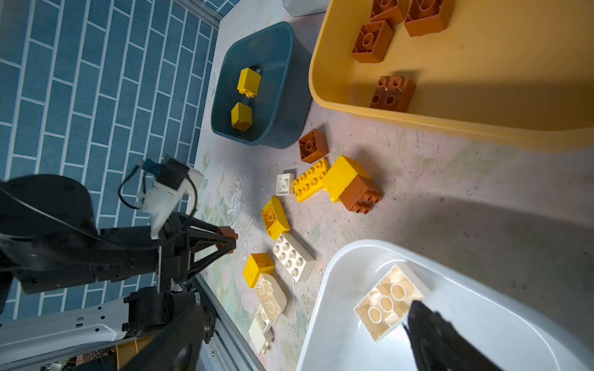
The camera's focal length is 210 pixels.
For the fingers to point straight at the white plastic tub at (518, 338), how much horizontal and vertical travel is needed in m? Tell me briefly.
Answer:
0.150 m right and 0.059 m down in the gripper's frame.
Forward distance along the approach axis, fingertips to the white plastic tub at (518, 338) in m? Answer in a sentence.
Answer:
That'd be 0.023 m.
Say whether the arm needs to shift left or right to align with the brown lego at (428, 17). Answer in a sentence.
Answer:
That's right.
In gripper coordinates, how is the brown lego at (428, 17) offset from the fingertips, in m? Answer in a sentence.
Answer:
Measured from the fingertips in the tool frame, the brown lego at (428, 17) lies 0.117 m right, 0.136 m up and 0.174 m forward.
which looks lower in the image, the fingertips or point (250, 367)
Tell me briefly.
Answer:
In the image, point (250, 367) appears lower than the fingertips.
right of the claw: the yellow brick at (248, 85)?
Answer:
No.
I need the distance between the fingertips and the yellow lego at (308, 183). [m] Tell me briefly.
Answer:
Something like 0.211 m.
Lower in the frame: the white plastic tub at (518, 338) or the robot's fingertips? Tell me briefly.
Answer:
In the frame, the white plastic tub at (518, 338) appears lower than the robot's fingertips.
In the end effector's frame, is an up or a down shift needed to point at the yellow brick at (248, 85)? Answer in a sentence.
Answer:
To aim directly at the yellow brick at (248, 85), the end effector must shift, in its own frame, up.
